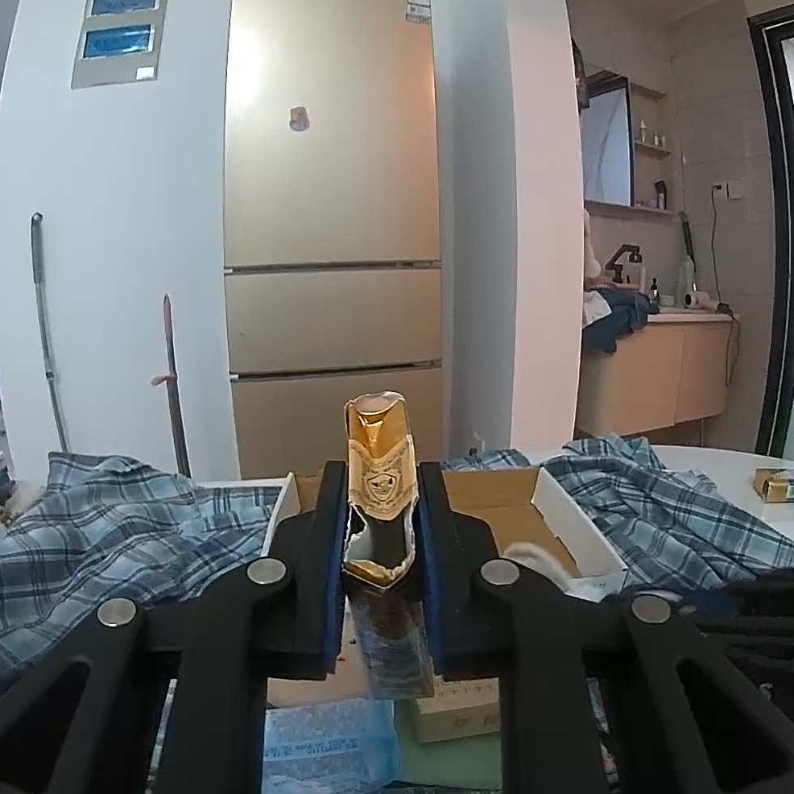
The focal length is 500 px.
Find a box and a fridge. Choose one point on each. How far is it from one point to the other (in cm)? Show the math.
Box: at (777, 485), depth: about 38.3 cm
Fridge: at (330, 82), depth: about 105.0 cm
Offset in the image plane: about 94.3 cm
Depth offset = 105.0 - 38.3 = 66.7 cm
Total distance = sqrt(offset in the image plane^2 + depth offset^2) = sqrt(94.3^2 + 66.7^2) = 115.5 cm
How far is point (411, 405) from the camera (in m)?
1.219
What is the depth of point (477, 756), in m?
0.168
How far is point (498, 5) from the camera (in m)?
1.234
